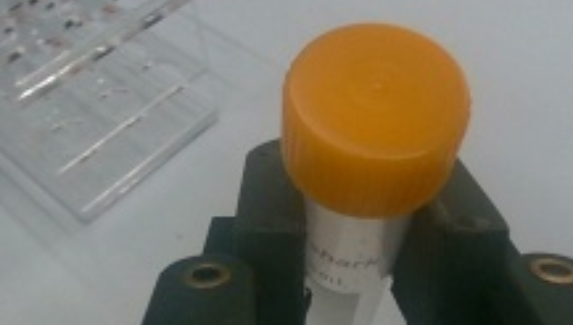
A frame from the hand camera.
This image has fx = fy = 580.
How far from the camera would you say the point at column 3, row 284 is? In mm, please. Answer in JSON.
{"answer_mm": 230}
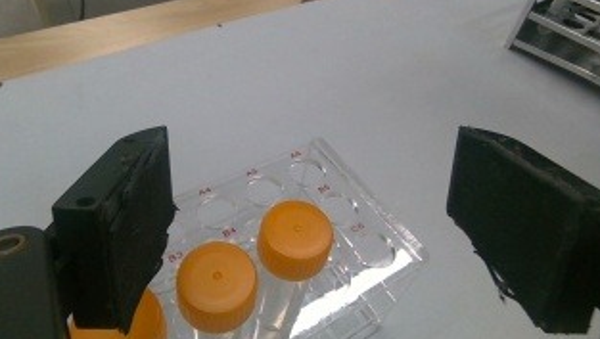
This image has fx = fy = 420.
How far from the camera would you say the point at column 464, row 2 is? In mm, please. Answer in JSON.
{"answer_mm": 499}
